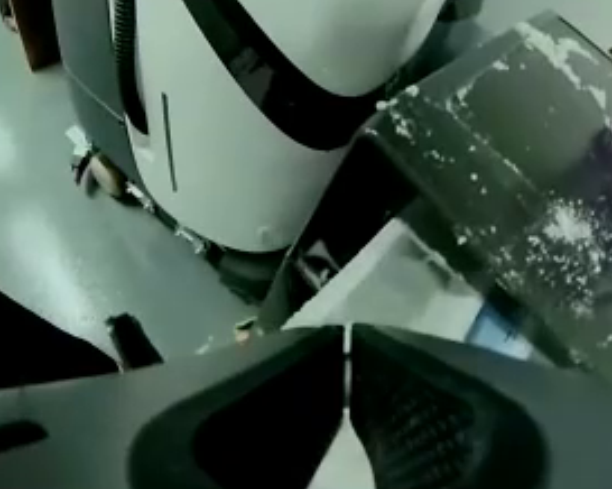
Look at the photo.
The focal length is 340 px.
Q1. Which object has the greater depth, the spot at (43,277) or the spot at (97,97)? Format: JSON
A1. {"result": "spot at (43,277)"}

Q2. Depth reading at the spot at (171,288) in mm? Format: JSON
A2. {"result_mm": 932}

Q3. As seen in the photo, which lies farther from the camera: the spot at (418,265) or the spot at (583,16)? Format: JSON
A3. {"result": "spot at (583,16)"}

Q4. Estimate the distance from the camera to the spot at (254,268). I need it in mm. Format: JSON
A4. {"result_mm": 761}

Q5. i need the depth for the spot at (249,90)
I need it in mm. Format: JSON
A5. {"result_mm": 380}

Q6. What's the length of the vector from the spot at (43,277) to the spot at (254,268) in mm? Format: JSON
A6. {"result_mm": 644}

